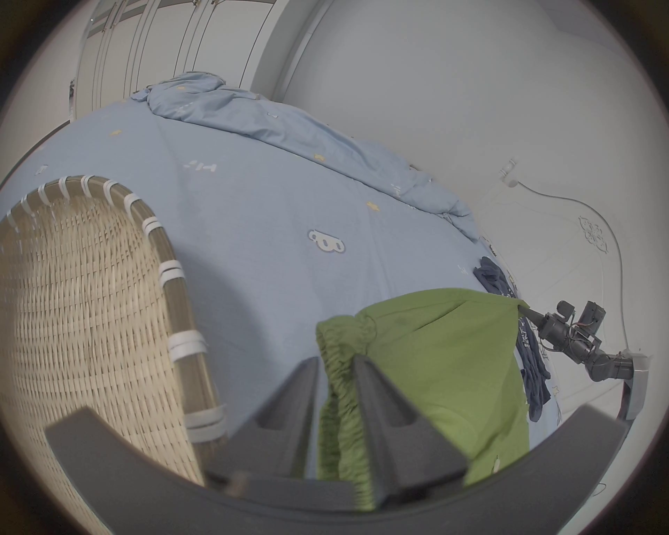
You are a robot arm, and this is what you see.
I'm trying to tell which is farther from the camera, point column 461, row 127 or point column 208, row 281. Point column 461, row 127 is deeper.
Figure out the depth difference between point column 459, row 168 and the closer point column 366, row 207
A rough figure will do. Estimated 916 millimetres.
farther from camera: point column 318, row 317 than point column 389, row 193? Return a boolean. false
